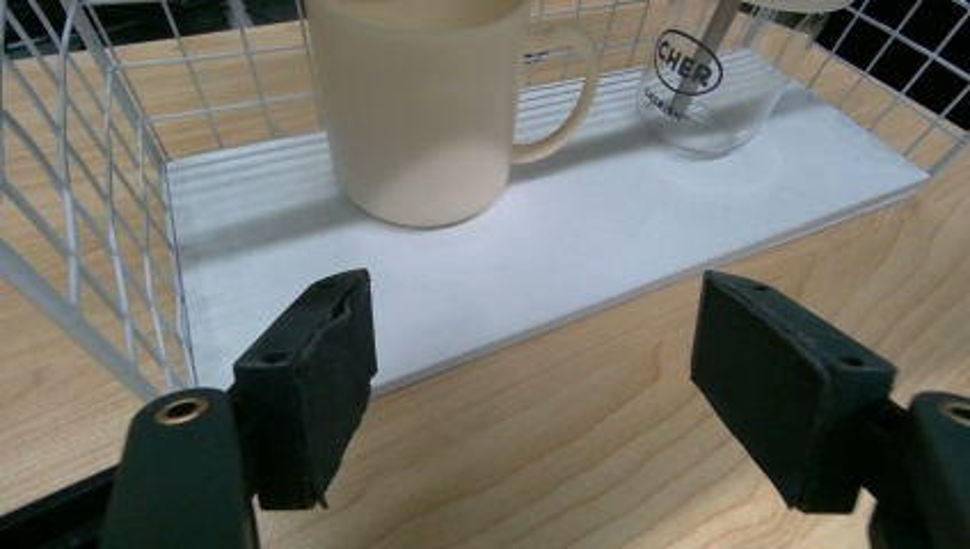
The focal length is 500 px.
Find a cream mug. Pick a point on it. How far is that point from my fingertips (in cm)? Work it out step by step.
Where the fingertips would meet: at (527, 307), depth ~ 11.4 cm
Cream mug: at (415, 58), depth ~ 16.4 cm
Forward = object depth - fingertip depth = 16.4 - 11.4 = 5.0 cm
Right of the fingertips ~ -3.3 cm
Down from the fingertips ~ -7.9 cm
Total distance = sqrt(forward**2 + right**2 + down**2) = sqrt(5.0**2 + (-3.3)**2 + (-7.9)**2) = 9.9 cm
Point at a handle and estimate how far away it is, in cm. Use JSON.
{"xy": [563, 35], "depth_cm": 19.2}
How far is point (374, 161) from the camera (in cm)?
19.9
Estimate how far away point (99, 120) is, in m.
0.28
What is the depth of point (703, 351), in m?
0.10
